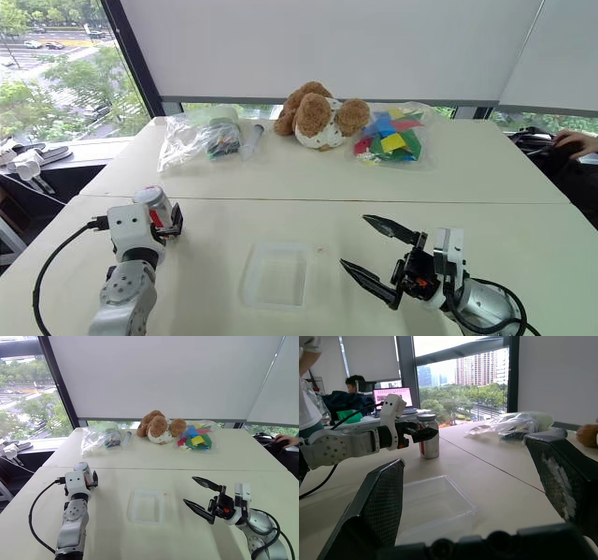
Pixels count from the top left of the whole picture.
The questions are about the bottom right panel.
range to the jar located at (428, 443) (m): 0.473
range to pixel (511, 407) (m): 0.971
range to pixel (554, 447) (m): 0.073
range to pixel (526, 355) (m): 0.834
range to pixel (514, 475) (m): 0.367
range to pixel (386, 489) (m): 0.078
